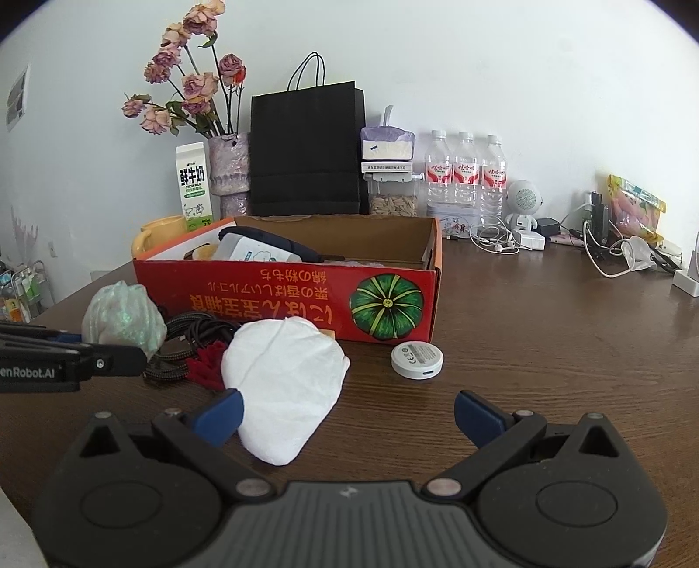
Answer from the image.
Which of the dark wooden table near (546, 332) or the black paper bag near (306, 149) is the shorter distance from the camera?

The dark wooden table.

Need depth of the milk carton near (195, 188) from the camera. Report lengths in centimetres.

66.2 cm.

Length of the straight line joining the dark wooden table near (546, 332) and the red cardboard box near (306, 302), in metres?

0.240 m.

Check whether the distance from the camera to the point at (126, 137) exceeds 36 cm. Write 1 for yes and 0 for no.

1

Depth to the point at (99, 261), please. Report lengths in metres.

1.063 m.

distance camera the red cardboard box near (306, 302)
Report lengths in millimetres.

275 mm.

